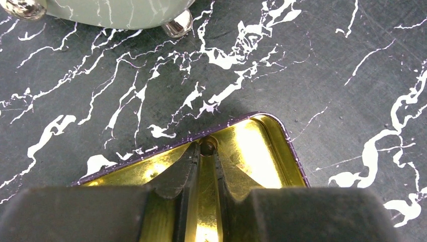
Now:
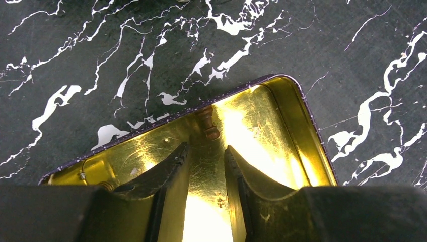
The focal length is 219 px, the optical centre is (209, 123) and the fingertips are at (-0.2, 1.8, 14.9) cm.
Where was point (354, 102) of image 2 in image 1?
[358, 140]
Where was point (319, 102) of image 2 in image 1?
[318, 139]
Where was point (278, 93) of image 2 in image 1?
[271, 129]
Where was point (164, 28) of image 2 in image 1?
[157, 62]
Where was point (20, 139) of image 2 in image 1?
[15, 165]
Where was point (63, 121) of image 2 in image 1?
[56, 149]
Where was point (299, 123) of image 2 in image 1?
[291, 162]
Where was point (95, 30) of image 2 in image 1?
[93, 64]
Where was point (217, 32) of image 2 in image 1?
[209, 66]
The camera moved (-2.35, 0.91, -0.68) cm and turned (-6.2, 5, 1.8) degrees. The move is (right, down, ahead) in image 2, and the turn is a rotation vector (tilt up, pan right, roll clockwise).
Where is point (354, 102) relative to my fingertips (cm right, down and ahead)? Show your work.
Same point in image 1: (358, 140)
Lens distortion: small
Without the rotation = (358, 140) rotated by (6.2, -5, -1.8) degrees = (331, 112)
Disparity in x = 331 - 354 = -23 px
Pixels from centre = 331 - 209 = 122 px
Depth = (focal length * move right - pixels from centre * move ahead) / disparity = (219 * (-2.35) - 122 * (-0.68)) / (-23) = (-514.65 - (-82.96)) / (-23) = -431.69 / (-23) = 18.8 cm
Right of the camera ~ 12.7 cm
Down from the camera ~ -1.8 cm
Offset = (right, down, depth) - fingertips = (12.7, -1.8, 18.8) - (-0.2, 1.8, 14.9) = (12.9, -3.6, 3.9) cm
Between the fingers? no
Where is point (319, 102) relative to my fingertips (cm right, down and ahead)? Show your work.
Same point in image 1: (318, 139)
Lens distortion: small
Without the rotation = (318, 139) rotated by (6.2, -5, -1.8) degrees = (295, 112)
Disparity in x = 295 - 319 = -24 px
Pixels from centre = 295 - 209 = 86 px
Depth = (focal length * move right - pixels from centre * move ahead) / disparity = (219 * (-2.35) - 86 * (-0.68)) / (-24) = (-514.65 - (-58.48)) / (-24) = -456.17 / (-24) = 19.0 cm
Right of the camera ~ 9.7 cm
Down from the camera ~ -1.8 cm
Offset = (right, down, depth) - fingertips = (9.7, -1.8, 19.0) - (-0.2, 1.8, 14.9) = (9.9, -3.6, 4.1) cm
Between the fingers? no
